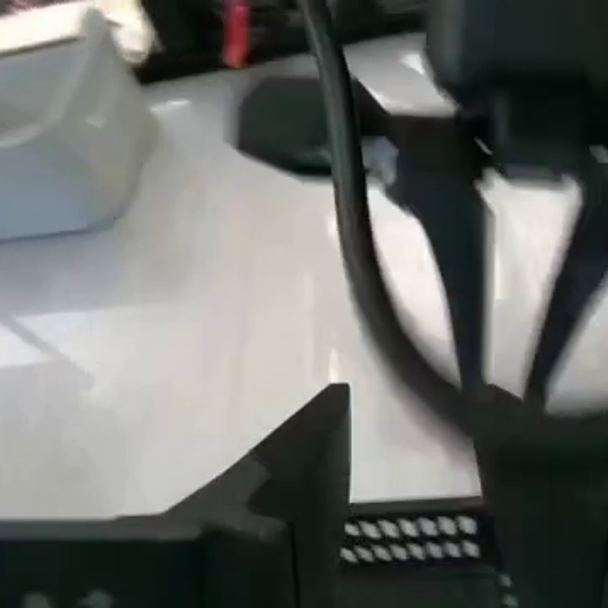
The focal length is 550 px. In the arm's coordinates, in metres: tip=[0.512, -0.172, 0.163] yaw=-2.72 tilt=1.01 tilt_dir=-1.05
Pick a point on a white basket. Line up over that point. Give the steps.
White basket: pixel (2, 158)
Going straight down, the gripper lands at: (442, 566)
Offset right in the picture ≈ -0.227 m
Offset up in the picture ≈ 0.204 m
Picture right, in the arm's axes = (cos(yaw), sin(yaw)) = (cos(-2.72), sin(-2.72)) = (-0.912, -0.409)
Picture up, in the arm's axes = (-sin(yaw), cos(yaw)) = (0.409, -0.912)
Move = offset right × picture right + offset up × picture up = -0.227 × (-0.912, -0.409) + 0.204 × (0.409, -0.912) = (0.290, -0.093) m
Goal = tip + move = (0.512, -0.172) + (0.290, -0.093) = (0.802, -0.265) m
Length of the move = √(0.290² + (-0.093)²) = 0.305 m
Already lined up (within 0.02 m)? 0.305 ≥ 0.02, so no
